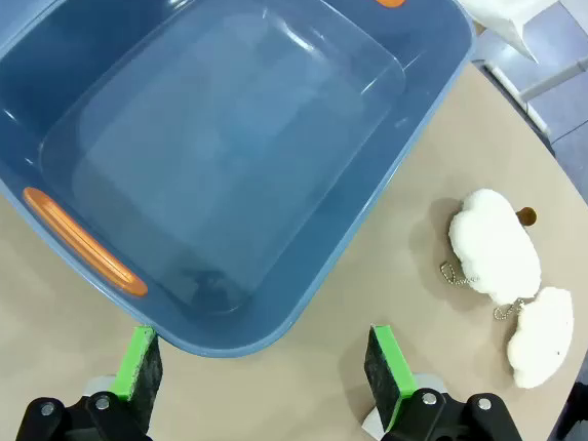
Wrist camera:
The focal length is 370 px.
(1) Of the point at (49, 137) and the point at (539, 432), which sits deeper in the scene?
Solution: The point at (539, 432)
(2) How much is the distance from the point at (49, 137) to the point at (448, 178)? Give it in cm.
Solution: ~30.6 centimeters
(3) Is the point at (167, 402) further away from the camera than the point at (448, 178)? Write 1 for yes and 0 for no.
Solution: 0
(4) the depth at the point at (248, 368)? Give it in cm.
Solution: ~22.7 centimeters
